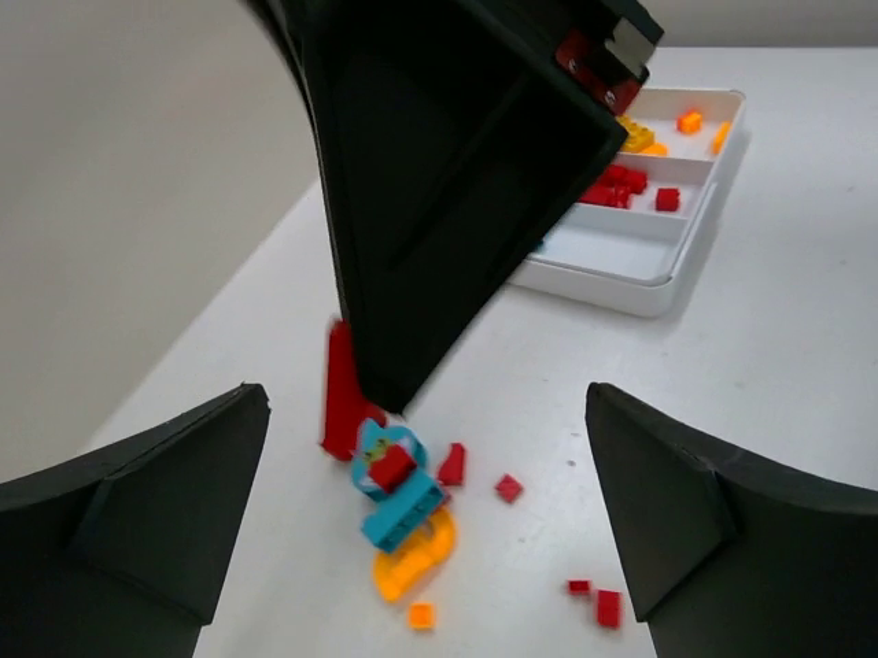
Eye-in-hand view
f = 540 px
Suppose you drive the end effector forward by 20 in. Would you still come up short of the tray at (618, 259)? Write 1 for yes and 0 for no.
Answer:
0
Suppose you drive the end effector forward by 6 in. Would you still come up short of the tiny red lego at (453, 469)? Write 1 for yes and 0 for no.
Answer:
0
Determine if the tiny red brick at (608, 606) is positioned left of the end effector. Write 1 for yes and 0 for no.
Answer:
0
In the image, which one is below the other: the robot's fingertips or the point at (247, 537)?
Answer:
The point at (247, 537).
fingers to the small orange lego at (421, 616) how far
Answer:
About 29.8 cm.
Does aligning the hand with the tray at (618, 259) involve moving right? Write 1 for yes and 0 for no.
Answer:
1
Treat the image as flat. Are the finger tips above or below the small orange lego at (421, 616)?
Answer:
Above.
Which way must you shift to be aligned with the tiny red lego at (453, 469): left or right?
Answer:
right
